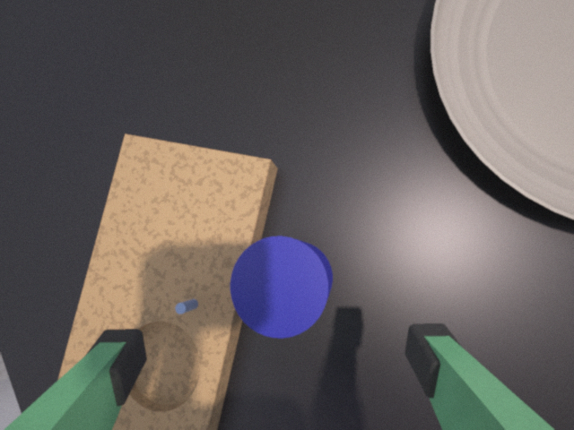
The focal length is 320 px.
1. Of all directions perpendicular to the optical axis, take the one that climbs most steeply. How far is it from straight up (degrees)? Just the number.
78
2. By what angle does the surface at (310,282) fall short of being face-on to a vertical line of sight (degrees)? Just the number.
0
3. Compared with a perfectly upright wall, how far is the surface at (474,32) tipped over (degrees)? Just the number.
74
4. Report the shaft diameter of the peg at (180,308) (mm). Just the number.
5
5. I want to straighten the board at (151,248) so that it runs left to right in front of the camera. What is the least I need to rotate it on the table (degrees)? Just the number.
77
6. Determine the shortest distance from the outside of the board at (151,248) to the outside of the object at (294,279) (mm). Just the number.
4
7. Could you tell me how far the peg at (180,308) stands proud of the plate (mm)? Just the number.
12
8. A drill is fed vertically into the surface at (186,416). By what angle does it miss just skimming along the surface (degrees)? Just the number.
90
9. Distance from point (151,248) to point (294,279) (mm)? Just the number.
80
